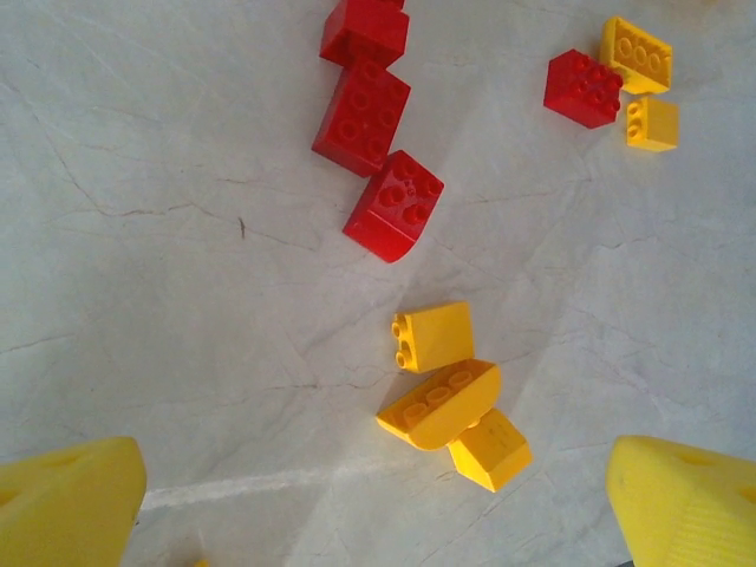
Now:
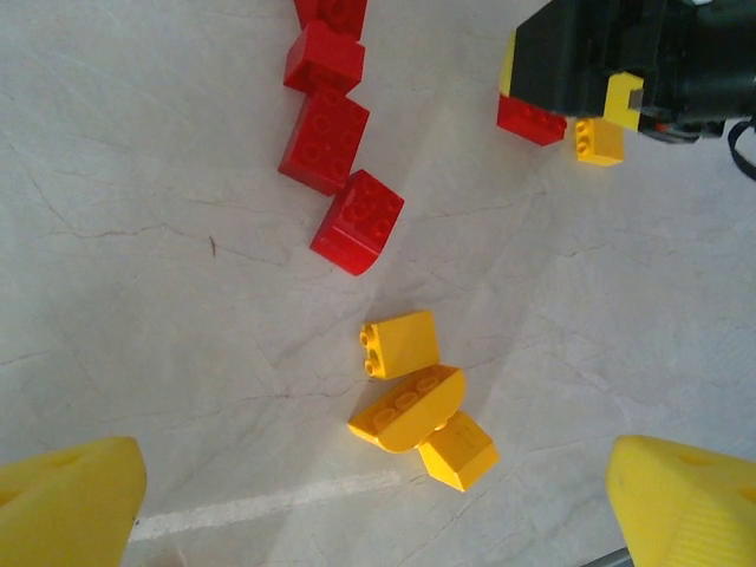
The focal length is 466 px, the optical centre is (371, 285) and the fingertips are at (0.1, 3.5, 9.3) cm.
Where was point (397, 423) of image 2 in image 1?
[428, 420]
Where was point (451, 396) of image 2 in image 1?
[486, 393]
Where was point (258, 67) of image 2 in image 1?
[293, 37]
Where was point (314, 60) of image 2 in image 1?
[354, 30]
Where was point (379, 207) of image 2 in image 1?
[418, 190]
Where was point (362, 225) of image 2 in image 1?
[398, 209]
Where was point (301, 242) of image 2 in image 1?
[334, 226]
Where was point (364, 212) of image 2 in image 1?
[401, 196]
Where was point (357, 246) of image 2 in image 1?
[392, 231]
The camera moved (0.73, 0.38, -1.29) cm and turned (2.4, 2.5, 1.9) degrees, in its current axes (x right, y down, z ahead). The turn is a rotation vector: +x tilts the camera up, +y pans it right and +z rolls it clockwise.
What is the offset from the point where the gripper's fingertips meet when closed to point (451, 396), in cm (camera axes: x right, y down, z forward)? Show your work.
Match in image 1: (486, 393)
Lens distortion: small
With the camera's turn undone = (486, 393) rotated by (-2.4, -2.5, -1.9) degrees = (470, 409)
Parallax in x = 470 - 451 = 19 px
Pixels from centre = 470 - 371 = 99 px
Depth = (focal length × move right - pixels from centre × move ahead) / parallax = (466 × 0.73 - 99 × (-1.29)) / 19 = (340.18 - (-127.71)) / 19 = 467.89 / 19 = 24.6 cm
Right of the camera = (x - centre x) × depth / focal length = (451 - 371) × 24.6 / 466 = 4.2 cm
Down from the camera = (y - centre y) × depth / focal length = (396 - 285) × 24.6 / 466 = 5.9 cm
Offset = (right, down, depth) - fingertips = (4.2, 5.9, 24.6) - (0.1, 3.5, 9.3) = (4.1, 2.4, 15.3) cm
Between the fingers? no
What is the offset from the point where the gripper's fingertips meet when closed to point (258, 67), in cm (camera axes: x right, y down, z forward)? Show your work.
Match in image 1: (293, 37)
Lens distortion: small
With the camera's turn undone = (293, 37) rotated by (-2.4, -2.5, -1.9) degrees = (266, 63)
Parallax in x = 266 - 258 = 8 px, too small to triangulate
Depth by eye ≈ 24.0 cm
Right of the camera = (x - centre x) × depth / focal length = (258 - 371) × 24.0 / 466 = -5.8 cm
Down from the camera = (y - centre y) × depth / focal length = (67 - 285) × 24.0 / 466 = -11.2 cm
Offset = (right, down, depth) - fingertips = (-5.8, -11.2, 24.0) - (0.1, 3.5, 9.3) = (-5.9, -14.7, 14.7) cm
Between the fingers? no
